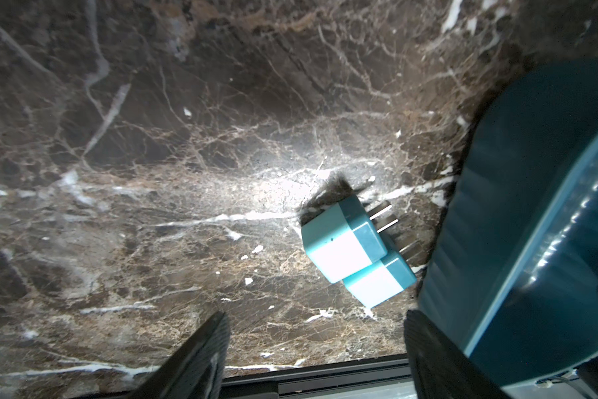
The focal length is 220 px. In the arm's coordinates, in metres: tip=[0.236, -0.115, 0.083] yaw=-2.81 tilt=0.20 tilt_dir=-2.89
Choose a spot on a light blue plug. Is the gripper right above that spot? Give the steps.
Light blue plug: at (344, 245)
Where the gripper would land: (294, 223)
Offset right in the picture ≈ 0.027 m
Offset up in the picture ≈ -0.001 m
Picture right, in the arm's axes = (cos(yaw), sin(yaw)) = (cos(-2.81), sin(-2.81)) = (-0.946, -0.326)
Picture up, in the arm's axes = (-sin(yaw), cos(yaw)) = (0.326, -0.946)
Move = offset right * picture right + offset up * picture up = 0.027 * (-0.946, -0.326) + (-0.001) * (0.326, -0.946) = (-0.026, -0.008) m
Target = tip + move = (0.236, -0.115) + (-0.026, -0.008) = (0.210, -0.123) m
Length of the move = sqrt((-0.026)^2 + (-0.008)^2) = 0.027 m
Lined up (within 0.02 m)? 0.027 >= 0.02, so no
